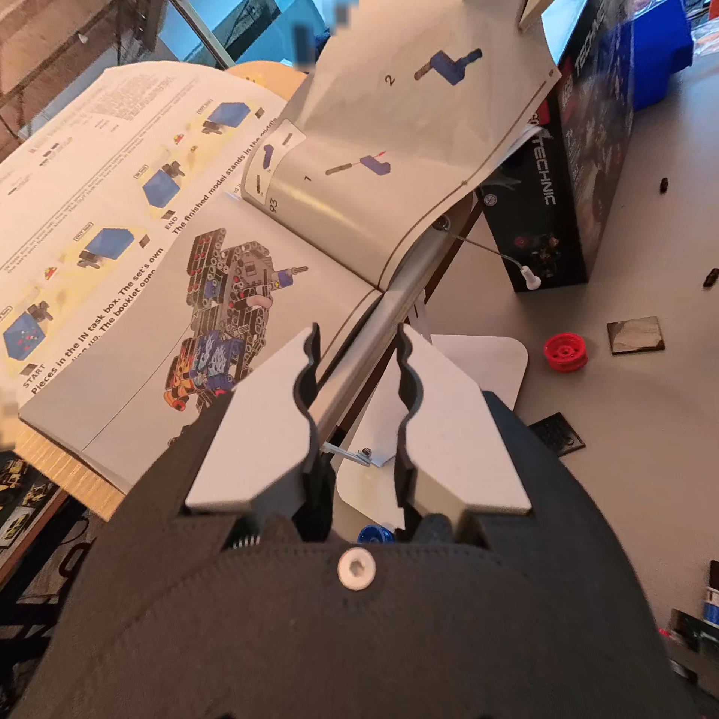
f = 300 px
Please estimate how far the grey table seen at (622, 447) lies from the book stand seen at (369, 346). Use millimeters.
206 millimeters or so.

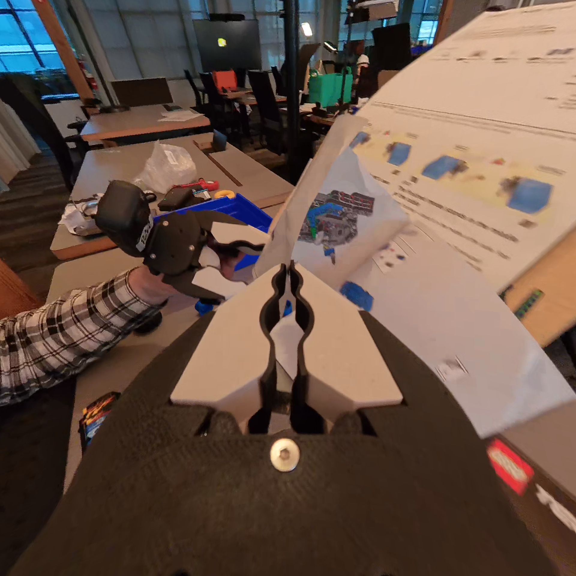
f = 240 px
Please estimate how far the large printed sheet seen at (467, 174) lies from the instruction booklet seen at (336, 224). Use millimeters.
124 millimeters or so.

